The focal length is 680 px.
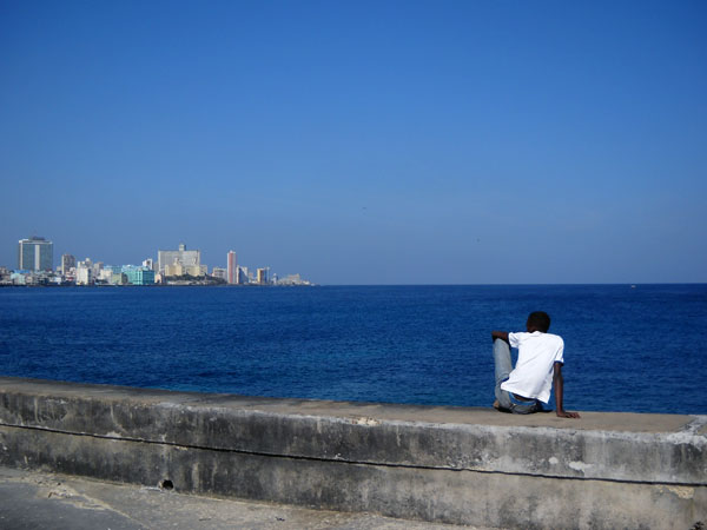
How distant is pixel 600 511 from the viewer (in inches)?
149

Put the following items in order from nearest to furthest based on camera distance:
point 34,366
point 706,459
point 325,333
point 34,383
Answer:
1. point 706,459
2. point 34,383
3. point 34,366
4. point 325,333

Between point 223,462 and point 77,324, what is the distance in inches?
2539

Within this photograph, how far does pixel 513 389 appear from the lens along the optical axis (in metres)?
4.86

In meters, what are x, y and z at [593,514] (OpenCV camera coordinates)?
(1.34, 1.39, 3.79)

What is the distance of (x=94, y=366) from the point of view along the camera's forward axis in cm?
3472

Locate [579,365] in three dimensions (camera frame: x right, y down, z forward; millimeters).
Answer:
(11742, 5243, 35375)

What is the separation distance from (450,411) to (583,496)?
3.37 ft

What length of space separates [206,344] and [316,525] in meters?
42.3

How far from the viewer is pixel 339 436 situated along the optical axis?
14.0ft

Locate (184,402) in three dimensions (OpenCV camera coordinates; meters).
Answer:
(-1.19, 0.97, 4.79)

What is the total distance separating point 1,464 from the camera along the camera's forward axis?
17.0 ft

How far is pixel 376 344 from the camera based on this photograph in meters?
44.7

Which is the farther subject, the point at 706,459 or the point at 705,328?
the point at 705,328

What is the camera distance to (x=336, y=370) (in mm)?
32562

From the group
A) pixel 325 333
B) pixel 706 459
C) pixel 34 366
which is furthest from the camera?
pixel 325 333

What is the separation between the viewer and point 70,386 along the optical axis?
217 inches

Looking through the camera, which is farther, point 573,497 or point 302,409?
point 302,409

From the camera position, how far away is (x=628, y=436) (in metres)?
3.76

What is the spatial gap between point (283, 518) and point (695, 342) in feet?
169

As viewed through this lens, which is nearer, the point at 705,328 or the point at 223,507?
the point at 223,507

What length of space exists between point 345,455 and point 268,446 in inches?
21.0

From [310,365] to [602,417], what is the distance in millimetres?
30438
